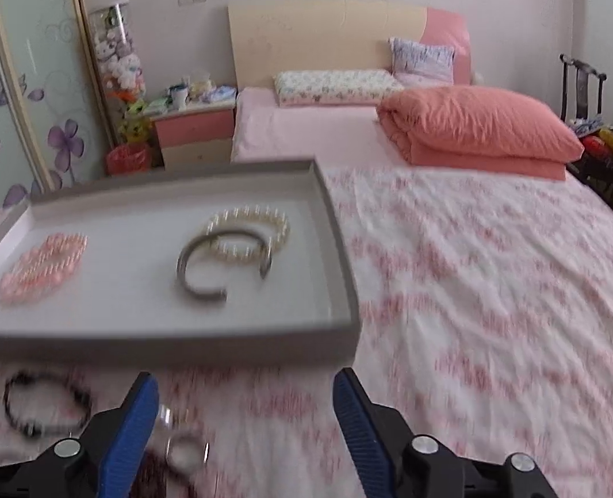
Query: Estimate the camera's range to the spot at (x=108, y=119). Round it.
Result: 193 cm or so.
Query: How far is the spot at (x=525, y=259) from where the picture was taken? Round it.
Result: Depth: 27 cm.
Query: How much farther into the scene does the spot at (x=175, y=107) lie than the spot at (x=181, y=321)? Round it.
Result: Close to 152 cm.
